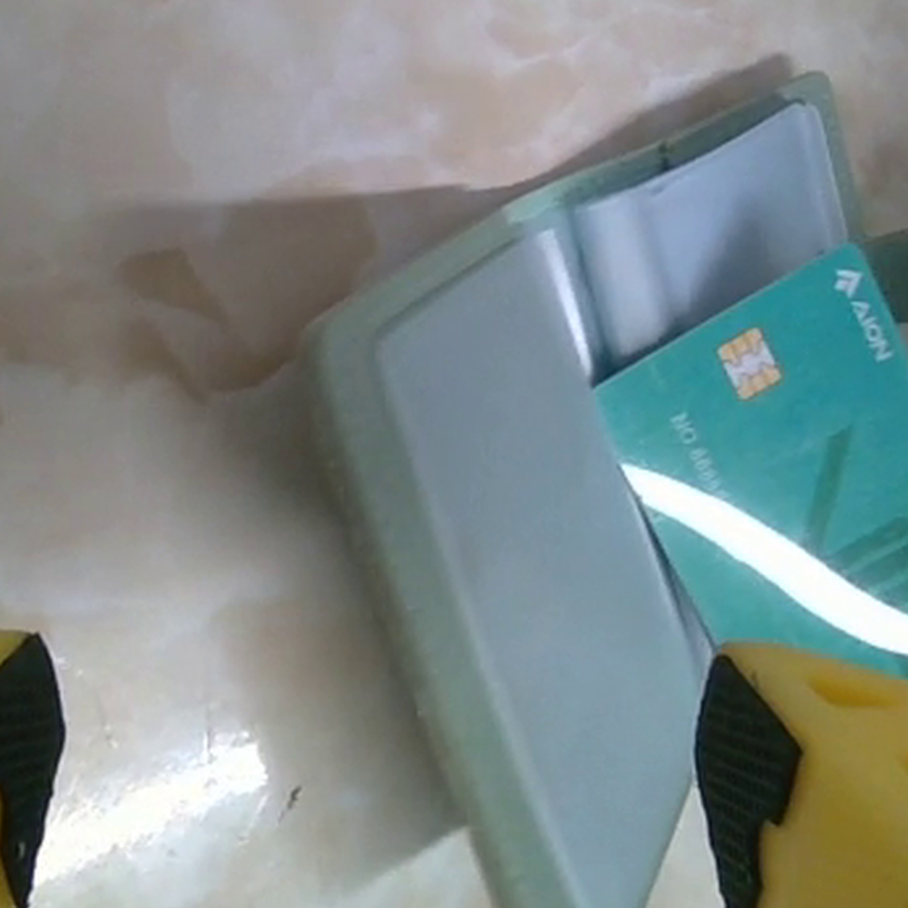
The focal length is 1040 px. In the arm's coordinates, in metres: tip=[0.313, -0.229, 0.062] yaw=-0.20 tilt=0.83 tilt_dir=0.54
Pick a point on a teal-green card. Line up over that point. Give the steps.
Teal-green card: at (780, 434)
Where the gripper would land: (139, 597)
Offset right in the image ≈ 0.108 m
Offset up in the image ≈ 0.019 m
Image right, in the arm's axes = (cos(yaw), sin(yaw)) = (cos(-0.20), sin(-0.20)) = (0.980, -0.199)
Image up, in the arm's axes = (-sin(yaw), cos(yaw)) = (0.199, 0.980)
Move = offset right × image right + offset up × image up = 0.108 × (0.980, -0.199) + 0.019 × (0.199, 0.980) = (0.110, -0.003) m
New position = tip + move = (0.313, -0.229) + (0.110, -0.003) = (0.423, -0.232) m
Distance to move = √(0.110² + (-0.003)²) = 0.110 m
Lined up to begin with (within 0.02 m)? 0.110 ≥ 0.02, so no
